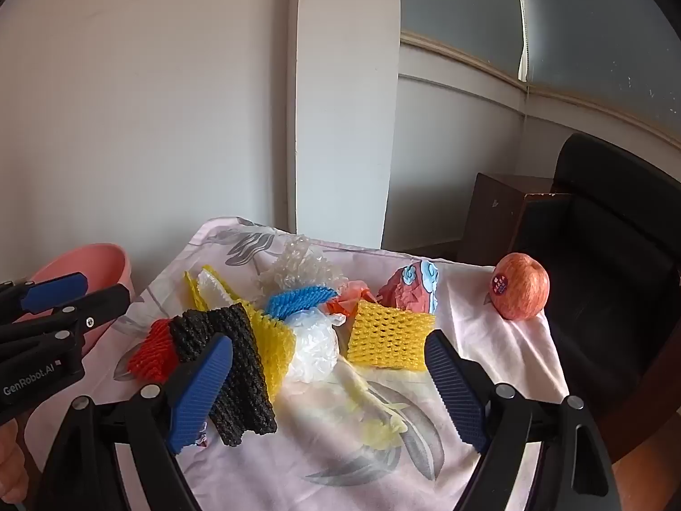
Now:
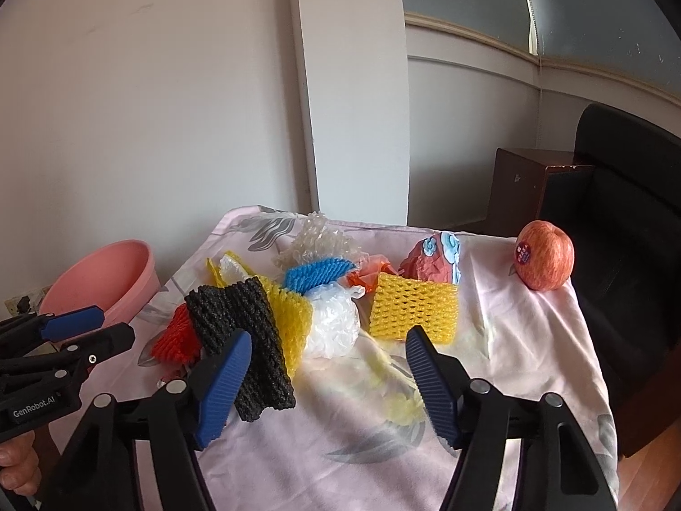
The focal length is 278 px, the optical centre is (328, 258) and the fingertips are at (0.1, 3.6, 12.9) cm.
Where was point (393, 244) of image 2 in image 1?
[371, 267]
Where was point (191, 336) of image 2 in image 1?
[172, 360]
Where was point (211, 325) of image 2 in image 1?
[196, 353]
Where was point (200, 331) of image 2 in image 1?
[183, 358]
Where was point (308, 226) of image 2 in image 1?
[291, 249]
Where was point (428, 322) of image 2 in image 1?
[405, 350]
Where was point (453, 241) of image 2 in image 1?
[432, 270]
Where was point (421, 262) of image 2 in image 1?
[400, 290]
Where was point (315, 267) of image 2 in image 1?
[298, 295]
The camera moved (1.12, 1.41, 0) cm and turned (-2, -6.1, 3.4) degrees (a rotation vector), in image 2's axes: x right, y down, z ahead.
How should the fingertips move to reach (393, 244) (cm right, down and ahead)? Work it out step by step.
Same point in image 1: (371, 267)
Lens distortion: too large to triangulate
Depth ≈ 35.3 cm
Right of the camera ≈ 8.4 cm
Down from the camera ≈ -1.9 cm
Offset = (right, down, depth) − fingertips = (8.4, -1.9, 35.3) − (0.1, 3.6, 12.9) = (8.3, -5.5, 22.4) cm
Between the fingers? no
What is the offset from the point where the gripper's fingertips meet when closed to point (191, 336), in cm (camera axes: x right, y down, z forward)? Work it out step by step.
Same point in image 1: (172, 360)
Lens distortion: too large to triangulate
Depth ≈ 17.7 cm
Right of the camera ≈ -9.9 cm
Down from the camera ≈ 5.6 cm
Offset = (right, down, depth) − fingertips = (-9.9, 5.6, 17.7) − (0.1, 3.6, 12.9) = (-10.0, 2.0, 4.8) cm
Between the fingers? no
